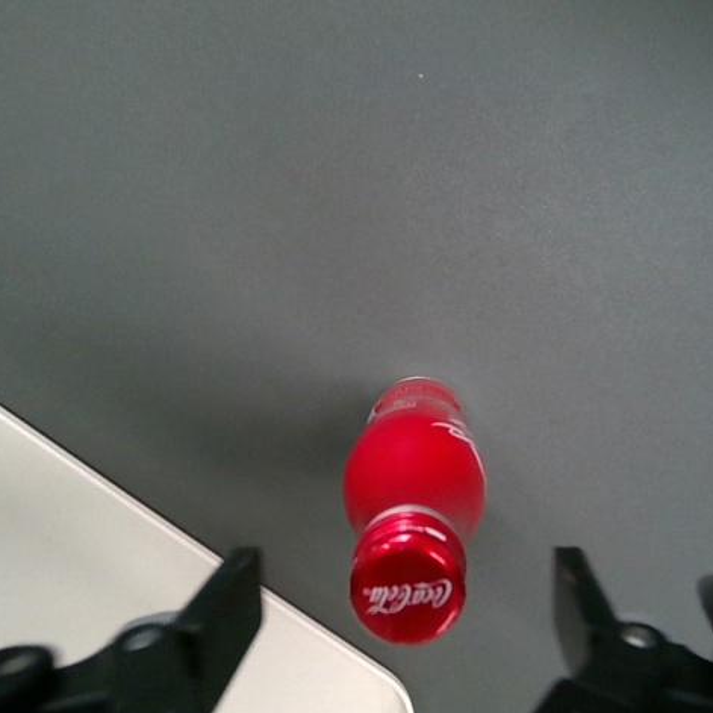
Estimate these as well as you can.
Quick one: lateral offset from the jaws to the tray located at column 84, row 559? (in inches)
6.9 in left

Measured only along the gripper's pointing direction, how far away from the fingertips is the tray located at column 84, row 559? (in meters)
Approx. 0.140 m

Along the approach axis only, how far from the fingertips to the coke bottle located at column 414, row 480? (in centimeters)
Approx. 1.2 cm

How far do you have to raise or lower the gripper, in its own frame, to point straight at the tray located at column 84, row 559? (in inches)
2.7 in down

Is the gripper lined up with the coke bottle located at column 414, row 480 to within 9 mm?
No

